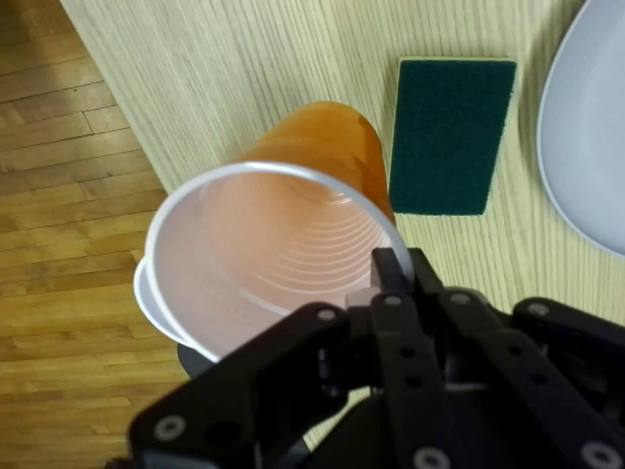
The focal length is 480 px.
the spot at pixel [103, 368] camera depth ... 1652 millimeters.
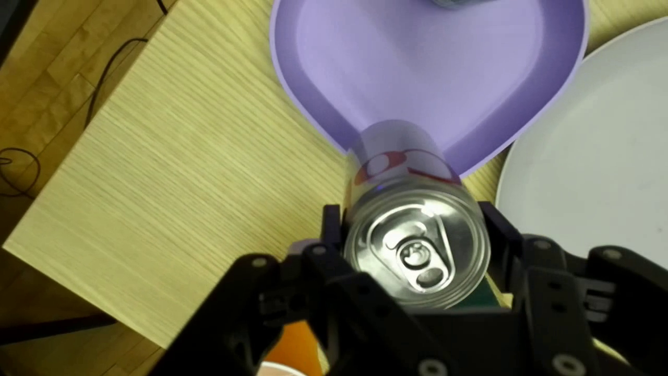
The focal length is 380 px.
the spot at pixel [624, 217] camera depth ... 326 millimeters.
